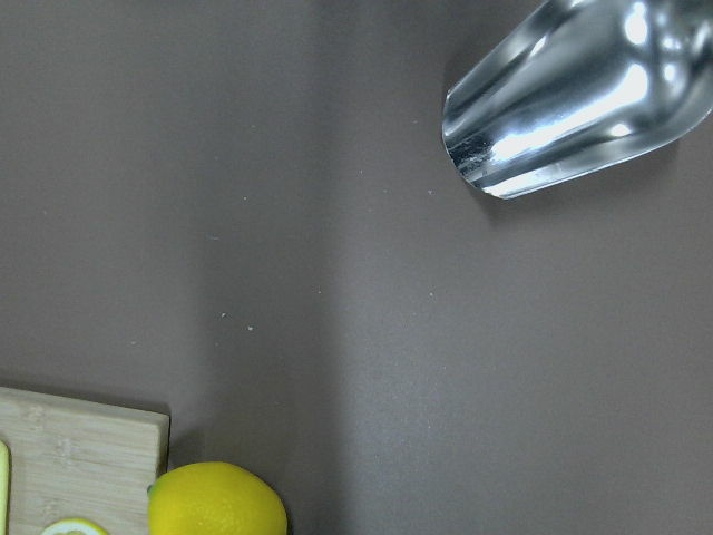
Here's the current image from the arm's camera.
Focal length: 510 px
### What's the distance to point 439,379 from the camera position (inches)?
Its depth is about 13.0 in.

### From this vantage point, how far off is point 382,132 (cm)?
Maybe 31.4 cm.

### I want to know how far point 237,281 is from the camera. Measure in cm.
It's roughly 33.3 cm from the lens.

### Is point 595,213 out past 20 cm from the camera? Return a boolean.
True

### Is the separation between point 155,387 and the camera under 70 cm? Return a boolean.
True

